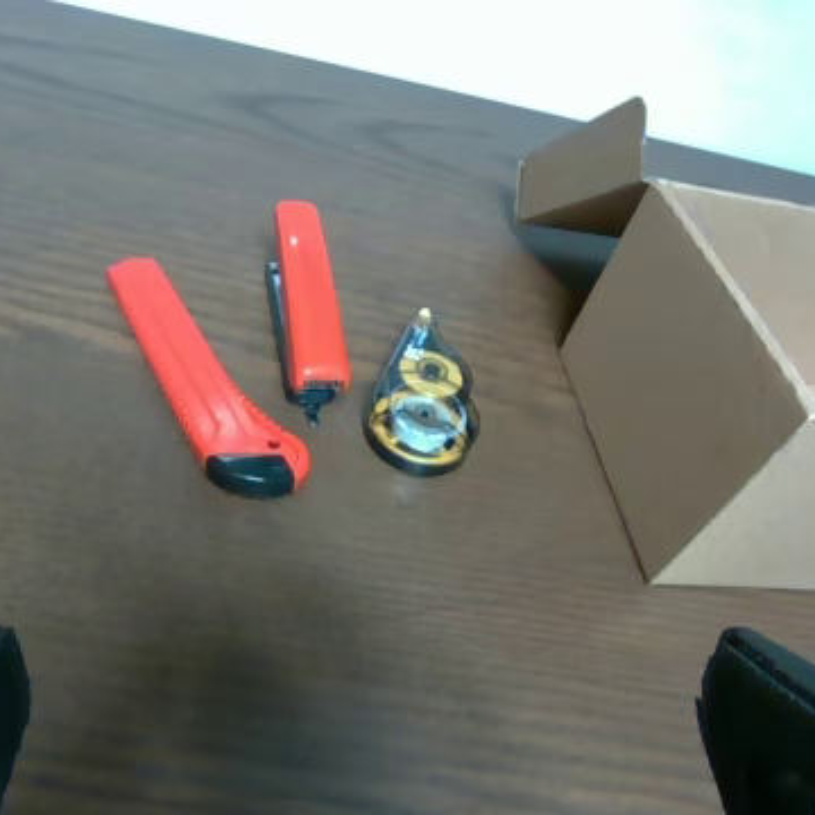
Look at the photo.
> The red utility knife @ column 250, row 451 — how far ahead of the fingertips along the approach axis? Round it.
6 inches
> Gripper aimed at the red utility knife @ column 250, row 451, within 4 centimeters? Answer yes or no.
no
